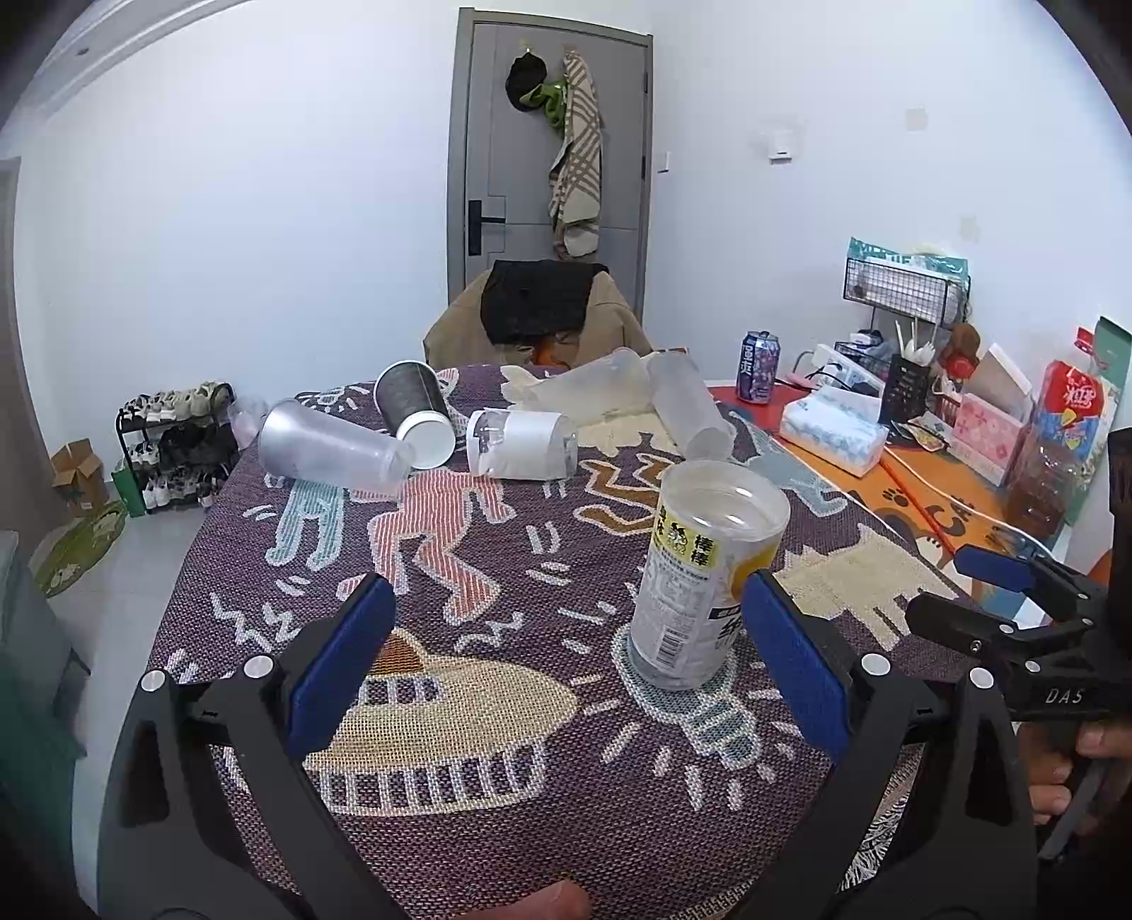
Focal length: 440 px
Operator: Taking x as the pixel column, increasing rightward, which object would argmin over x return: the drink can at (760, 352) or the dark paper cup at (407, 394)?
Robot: the dark paper cup
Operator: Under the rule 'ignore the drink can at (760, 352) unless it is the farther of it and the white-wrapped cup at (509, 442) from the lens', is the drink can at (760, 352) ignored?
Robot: no
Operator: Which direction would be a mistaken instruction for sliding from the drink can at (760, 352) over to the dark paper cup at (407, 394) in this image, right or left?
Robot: right
